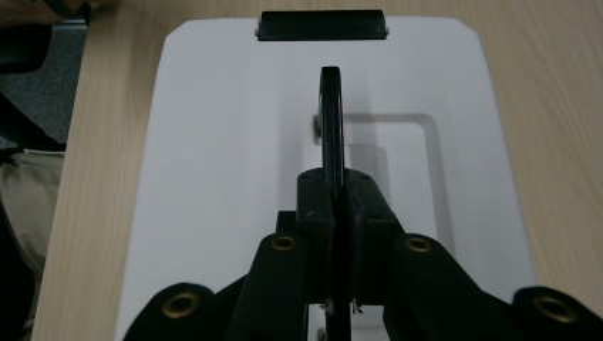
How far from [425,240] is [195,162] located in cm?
10.7

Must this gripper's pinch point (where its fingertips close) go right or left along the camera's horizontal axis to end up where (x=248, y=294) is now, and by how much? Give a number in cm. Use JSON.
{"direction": "left", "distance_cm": 1.8}

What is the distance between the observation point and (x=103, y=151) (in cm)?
30.3

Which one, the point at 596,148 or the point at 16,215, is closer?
the point at 596,148

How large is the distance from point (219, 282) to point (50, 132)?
123.3cm

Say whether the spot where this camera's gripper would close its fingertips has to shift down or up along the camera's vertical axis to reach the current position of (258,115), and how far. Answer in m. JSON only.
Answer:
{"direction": "up", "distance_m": 0.035}

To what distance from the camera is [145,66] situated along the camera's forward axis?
0.333 m

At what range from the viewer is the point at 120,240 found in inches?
10.88

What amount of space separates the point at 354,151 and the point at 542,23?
0.355 metres

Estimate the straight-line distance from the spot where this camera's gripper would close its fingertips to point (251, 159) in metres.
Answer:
0.046

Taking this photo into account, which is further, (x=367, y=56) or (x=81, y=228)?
(x=81, y=228)

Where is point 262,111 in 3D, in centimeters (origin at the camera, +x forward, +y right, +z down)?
(15.0, -1.8, -2.9)

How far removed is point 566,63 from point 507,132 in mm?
114

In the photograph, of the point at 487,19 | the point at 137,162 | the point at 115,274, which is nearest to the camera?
the point at 115,274

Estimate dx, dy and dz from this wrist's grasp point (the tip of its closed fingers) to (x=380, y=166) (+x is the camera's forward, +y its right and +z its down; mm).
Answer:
(35, 29, -10)

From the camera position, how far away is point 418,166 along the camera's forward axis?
149 millimetres

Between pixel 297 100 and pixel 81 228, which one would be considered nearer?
pixel 297 100

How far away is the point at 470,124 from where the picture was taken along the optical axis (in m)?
0.151

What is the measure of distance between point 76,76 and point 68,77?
0.024 meters

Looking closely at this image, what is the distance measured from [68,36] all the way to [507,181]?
1.465 metres

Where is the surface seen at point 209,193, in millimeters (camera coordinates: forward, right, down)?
(138, -41, 10)

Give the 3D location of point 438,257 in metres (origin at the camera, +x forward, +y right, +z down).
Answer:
(0.066, 0.030, 0.019)

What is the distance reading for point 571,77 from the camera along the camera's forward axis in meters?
0.325

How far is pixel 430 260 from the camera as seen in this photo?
0.215ft

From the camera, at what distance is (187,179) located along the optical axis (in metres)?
0.140

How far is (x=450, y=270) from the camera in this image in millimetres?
62

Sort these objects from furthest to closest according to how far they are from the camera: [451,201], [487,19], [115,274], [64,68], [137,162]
[64,68], [487,19], [137,162], [115,274], [451,201]
